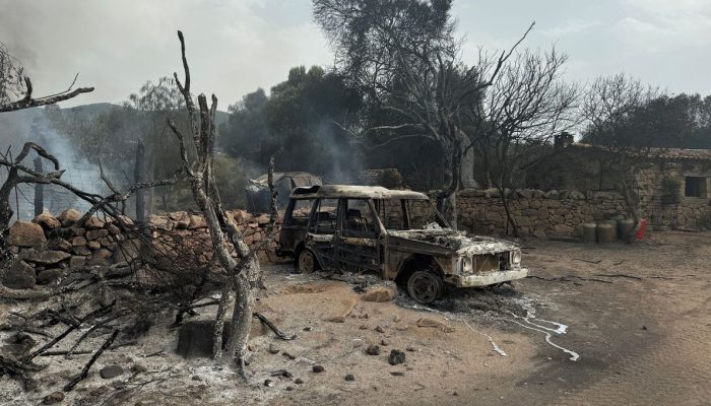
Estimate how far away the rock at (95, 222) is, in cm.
694.5
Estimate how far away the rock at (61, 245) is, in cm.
667.2
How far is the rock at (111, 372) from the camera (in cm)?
405.1
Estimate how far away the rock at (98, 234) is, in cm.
698.4
